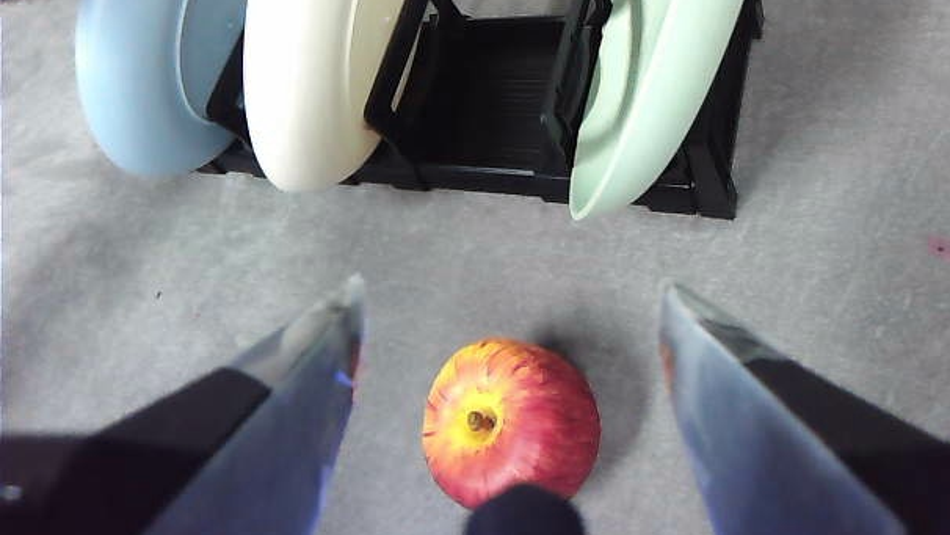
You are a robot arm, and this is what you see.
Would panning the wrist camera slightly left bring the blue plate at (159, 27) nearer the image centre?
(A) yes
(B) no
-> (A)
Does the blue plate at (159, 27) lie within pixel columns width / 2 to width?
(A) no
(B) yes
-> (A)
